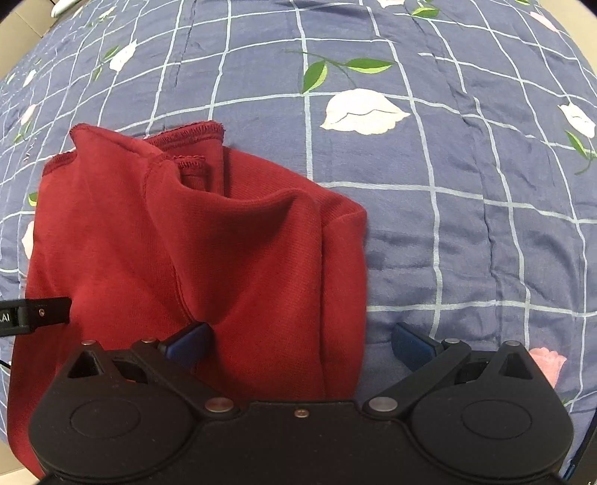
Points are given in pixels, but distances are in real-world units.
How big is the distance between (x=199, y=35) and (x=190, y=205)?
0.235 meters

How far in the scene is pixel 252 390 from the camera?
11.1 cm

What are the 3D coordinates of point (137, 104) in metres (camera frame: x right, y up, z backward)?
(-0.152, 0.141, -0.195)

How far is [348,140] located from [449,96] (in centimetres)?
9.2

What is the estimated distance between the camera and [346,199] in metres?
0.130

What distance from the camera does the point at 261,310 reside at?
0.114 m

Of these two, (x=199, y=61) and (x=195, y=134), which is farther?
(x=199, y=61)

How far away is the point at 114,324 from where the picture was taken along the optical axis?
13.8 centimetres

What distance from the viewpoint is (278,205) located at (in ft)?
0.363

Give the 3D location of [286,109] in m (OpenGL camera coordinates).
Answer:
(-0.010, 0.097, -0.166)

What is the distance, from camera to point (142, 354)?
7.5 centimetres

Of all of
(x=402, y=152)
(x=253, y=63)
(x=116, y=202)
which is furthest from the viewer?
(x=253, y=63)

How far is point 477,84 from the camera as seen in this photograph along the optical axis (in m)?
0.156

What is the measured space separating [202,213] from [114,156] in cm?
9.4

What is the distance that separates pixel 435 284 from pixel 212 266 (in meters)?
0.115

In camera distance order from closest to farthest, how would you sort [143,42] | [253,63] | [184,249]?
[184,249], [253,63], [143,42]

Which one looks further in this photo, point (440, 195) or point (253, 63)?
point (253, 63)

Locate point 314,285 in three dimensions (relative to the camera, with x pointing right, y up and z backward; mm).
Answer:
(5, -12, -113)

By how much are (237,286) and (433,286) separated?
10.2 cm

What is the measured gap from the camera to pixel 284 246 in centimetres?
11.5

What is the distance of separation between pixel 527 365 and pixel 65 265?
267mm

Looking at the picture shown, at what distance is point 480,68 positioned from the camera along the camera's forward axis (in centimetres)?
15.8

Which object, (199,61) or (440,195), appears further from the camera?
(199,61)
